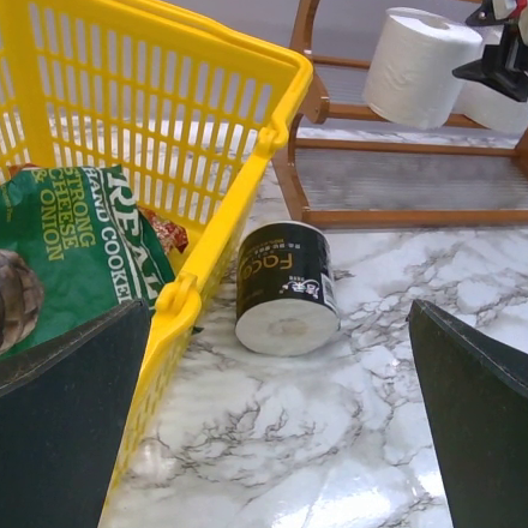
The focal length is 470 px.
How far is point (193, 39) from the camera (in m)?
0.43
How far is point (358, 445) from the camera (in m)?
0.45
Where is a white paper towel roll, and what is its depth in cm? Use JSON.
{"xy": [412, 89], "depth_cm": 53.9}
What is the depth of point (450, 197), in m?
0.76
